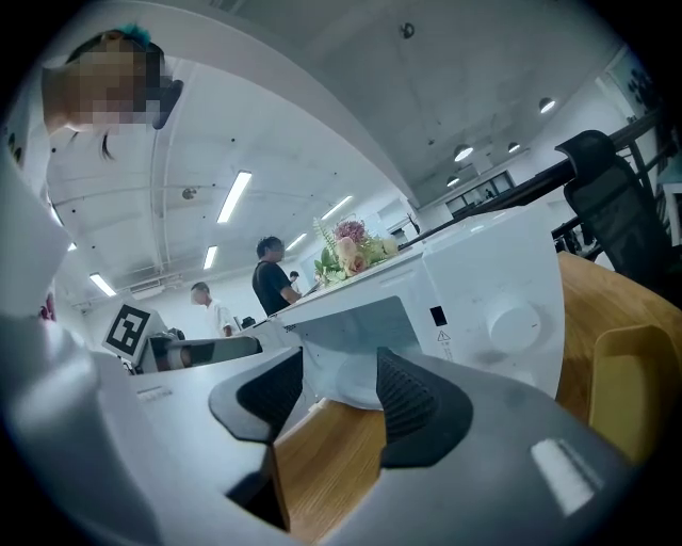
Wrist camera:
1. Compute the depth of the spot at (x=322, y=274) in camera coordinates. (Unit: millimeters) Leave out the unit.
328
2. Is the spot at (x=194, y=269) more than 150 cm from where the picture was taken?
Yep
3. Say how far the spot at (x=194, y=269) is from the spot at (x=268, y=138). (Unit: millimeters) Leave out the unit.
4148
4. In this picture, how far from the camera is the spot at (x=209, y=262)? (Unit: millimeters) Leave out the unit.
3725
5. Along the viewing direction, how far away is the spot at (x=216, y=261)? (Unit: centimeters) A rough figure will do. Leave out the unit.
415
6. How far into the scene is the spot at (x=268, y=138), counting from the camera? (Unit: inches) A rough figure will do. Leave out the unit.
80
